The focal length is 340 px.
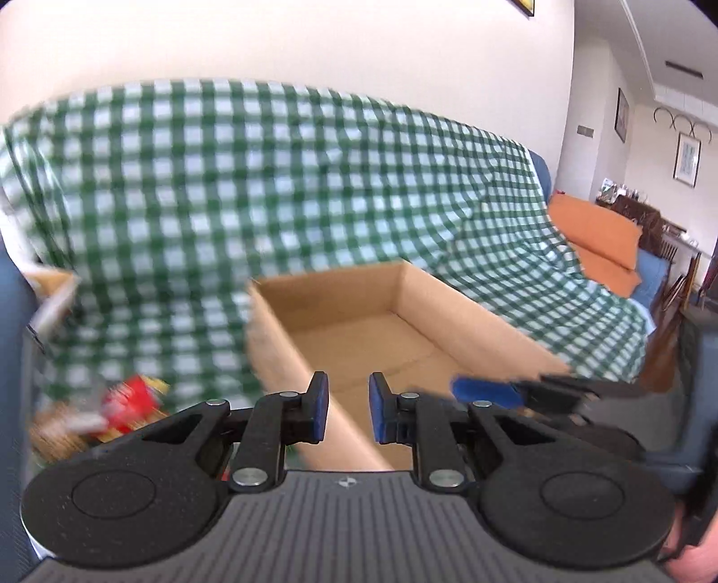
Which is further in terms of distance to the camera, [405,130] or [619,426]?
[405,130]

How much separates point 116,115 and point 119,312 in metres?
0.369

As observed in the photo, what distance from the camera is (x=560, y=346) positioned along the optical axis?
63.1cm

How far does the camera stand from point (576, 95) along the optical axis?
212.5 cm

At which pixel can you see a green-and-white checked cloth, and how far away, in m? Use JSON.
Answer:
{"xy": [269, 202], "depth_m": 0.642}

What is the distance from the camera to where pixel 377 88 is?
2.759ft

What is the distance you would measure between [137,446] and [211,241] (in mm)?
570

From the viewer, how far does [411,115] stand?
2.672ft

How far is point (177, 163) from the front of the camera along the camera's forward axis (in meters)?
0.521

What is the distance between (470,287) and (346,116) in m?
0.530

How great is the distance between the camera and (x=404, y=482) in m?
0.059

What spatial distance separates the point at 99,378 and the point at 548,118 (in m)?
2.148

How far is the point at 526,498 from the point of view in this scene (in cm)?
4.9

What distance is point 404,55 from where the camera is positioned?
2.737ft

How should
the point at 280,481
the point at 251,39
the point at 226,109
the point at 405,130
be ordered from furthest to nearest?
the point at 405,130, the point at 251,39, the point at 226,109, the point at 280,481

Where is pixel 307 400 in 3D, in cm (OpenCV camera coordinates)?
(-1.5, 3.4, 11.1)

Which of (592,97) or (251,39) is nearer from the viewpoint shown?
(251,39)

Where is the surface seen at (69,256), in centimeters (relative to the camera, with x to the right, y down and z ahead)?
(-47.5, -7.4, 41.3)
